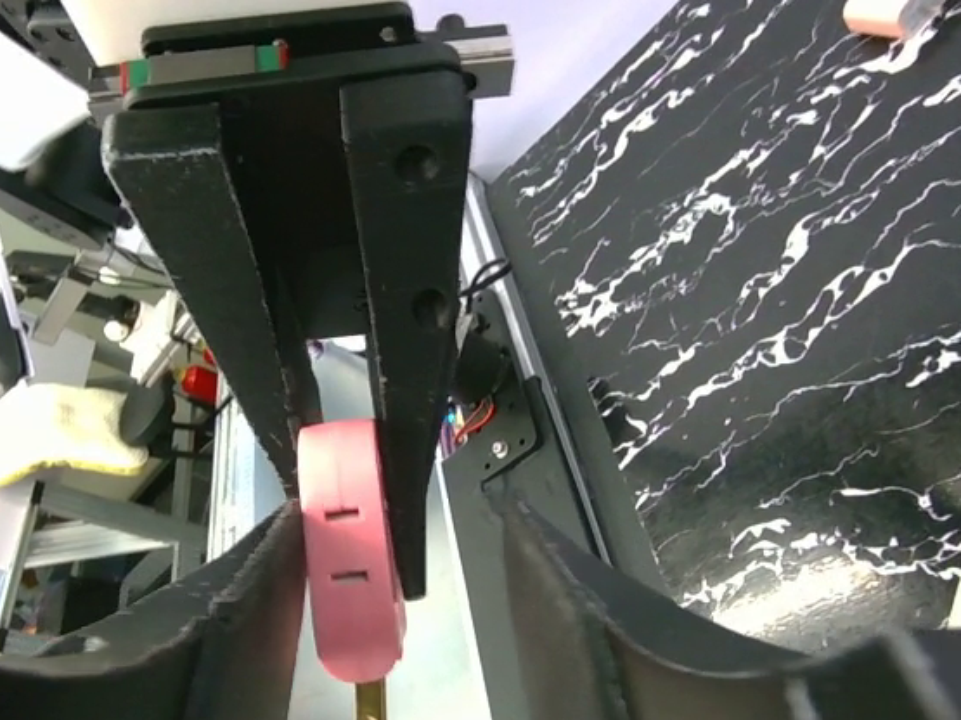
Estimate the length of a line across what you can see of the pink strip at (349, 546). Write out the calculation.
Real span ~ 5.4 cm
Endpoints: (334, 422), (367, 681)
Span in pixels = sqrt((367 - 334)**2 + (681 - 422)**2) = 261 px
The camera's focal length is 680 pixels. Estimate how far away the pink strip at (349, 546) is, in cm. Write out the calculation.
Depth = focal length * real span / span in pixels = 680 * 5.4 / 261 = 14.1 cm
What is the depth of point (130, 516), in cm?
240.2
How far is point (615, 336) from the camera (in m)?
0.541
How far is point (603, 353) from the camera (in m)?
0.544
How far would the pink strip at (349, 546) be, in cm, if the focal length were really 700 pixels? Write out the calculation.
Depth = focal length * real span / span in pixels = 700 * 5.4 / 261 = 14.5 cm
